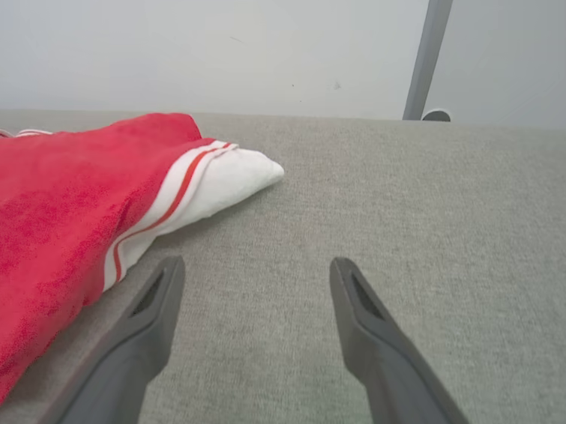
### How far is the surface at <517, 347> from me, looking through this camera? Measure in inches.
Roughly 7.2 inches.

### How far do you reckon the surface at <177, 280> is from the surface at <517, 347>? Measure in inches.
Roughly 6.6 inches.

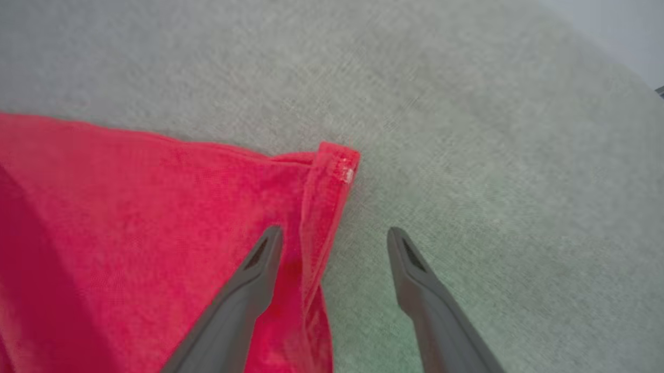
### How far is the surface at <115, 315> from me, looking through this camera? Measure in inches.
Roughly 4.7 inches.

### How far do you reckon the surface at <395, 14> is from the surface at <443, 152>? Measure in inches.
Roughly 3.5 inches.

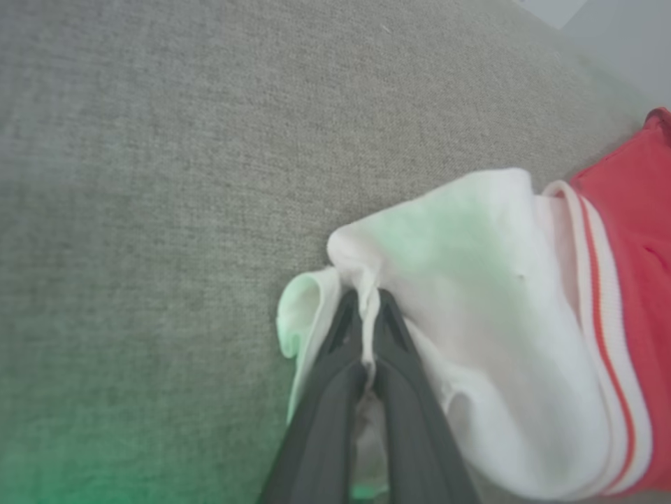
### How far is the surface at <372, 30> from me, looking through this camera? Measure in inches.
Roughly 5.5 inches.

### How far do you reckon the surface at <272, 376> is from the surface at <210, 231>? Measure in inches.
Roughly 1.5 inches.

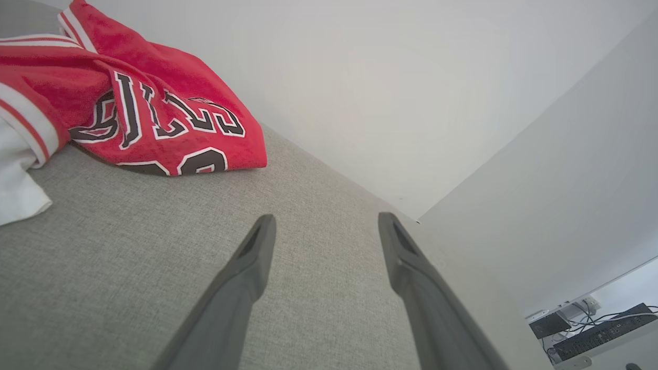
### How far is the surface at <164, 297> from me, looking through this camera? Measure in inches.
Roughly 6.5 inches.

### How far do you reckon the surface at <540, 198> is from the surface at <106, 339>? Measure in inches.
Roughly 40.3 inches.

